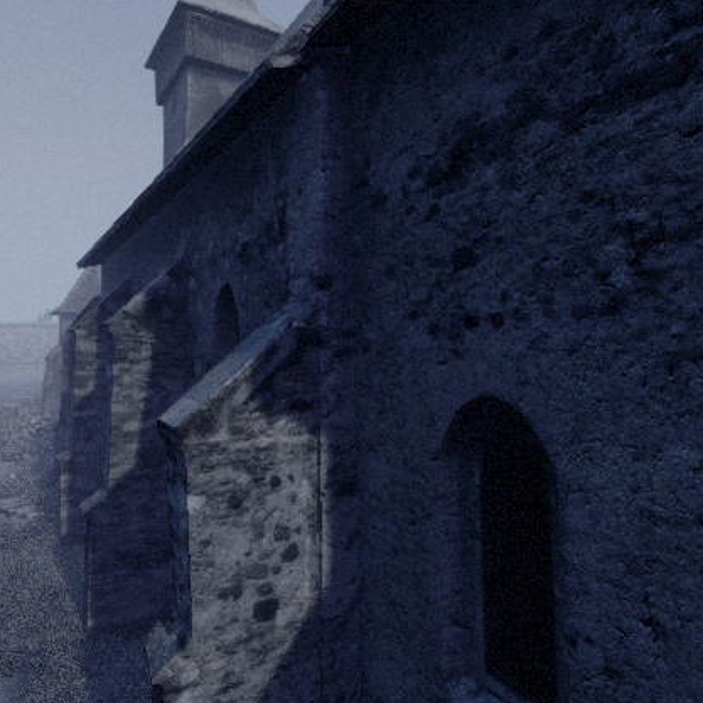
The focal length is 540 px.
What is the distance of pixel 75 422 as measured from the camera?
1131 centimetres

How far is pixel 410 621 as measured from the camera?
4398mm

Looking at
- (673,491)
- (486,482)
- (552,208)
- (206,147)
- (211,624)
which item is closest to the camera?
(673,491)

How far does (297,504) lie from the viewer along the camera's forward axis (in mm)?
4735

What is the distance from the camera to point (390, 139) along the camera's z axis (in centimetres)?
447

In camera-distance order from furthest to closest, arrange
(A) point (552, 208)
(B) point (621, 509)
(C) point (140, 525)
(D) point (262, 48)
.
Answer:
1. (D) point (262, 48)
2. (C) point (140, 525)
3. (A) point (552, 208)
4. (B) point (621, 509)

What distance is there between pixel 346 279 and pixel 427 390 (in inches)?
54.0

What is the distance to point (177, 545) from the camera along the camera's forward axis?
4.49 metres

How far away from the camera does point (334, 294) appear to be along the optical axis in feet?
16.0

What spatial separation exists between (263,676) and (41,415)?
34488 millimetres

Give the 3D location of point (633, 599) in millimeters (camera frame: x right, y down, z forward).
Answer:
(1401, 1243, 2927)

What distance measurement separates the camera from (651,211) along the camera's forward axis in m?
2.78

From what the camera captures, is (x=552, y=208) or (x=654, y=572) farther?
(x=552, y=208)

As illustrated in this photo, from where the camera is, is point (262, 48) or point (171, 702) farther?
point (262, 48)

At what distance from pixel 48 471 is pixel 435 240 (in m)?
17.7

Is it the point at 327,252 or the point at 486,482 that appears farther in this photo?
the point at 327,252

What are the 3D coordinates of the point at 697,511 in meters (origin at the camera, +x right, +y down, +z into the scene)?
(1.56, 0.72, 2.67)

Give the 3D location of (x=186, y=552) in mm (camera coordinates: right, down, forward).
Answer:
(-1341, 1602, 4280)

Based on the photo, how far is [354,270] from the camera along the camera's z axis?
4.94 m

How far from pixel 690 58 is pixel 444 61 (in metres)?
1.76

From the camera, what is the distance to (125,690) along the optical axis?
6.68 m

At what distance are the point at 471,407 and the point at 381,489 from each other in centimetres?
121

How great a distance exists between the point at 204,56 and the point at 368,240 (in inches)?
609
